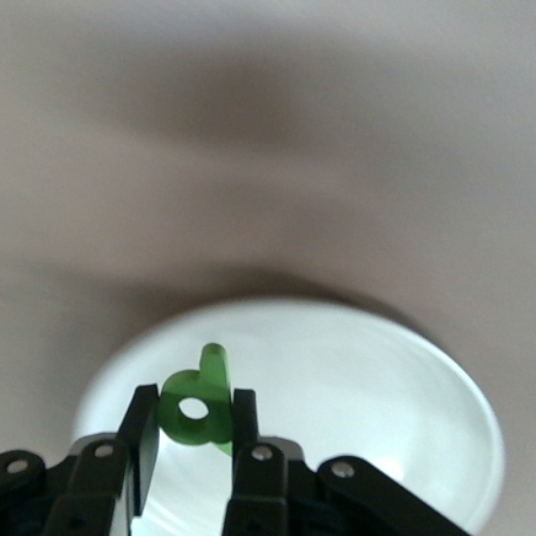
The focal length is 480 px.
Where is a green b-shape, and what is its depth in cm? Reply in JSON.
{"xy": [205, 382], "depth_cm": 14.6}
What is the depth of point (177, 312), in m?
0.223
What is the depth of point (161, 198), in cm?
20.1
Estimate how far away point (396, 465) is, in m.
0.247
